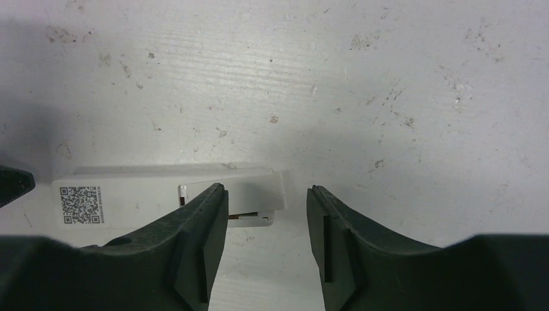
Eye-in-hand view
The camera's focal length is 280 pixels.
Question: Looking at the image, how far left or right of the fingertips is the QR code label?
Answer: Left 12.3 cm

Question: Along the tool's pointing axis, how far past the tip is the QR code label?
Answer: Roughly 1.5 cm

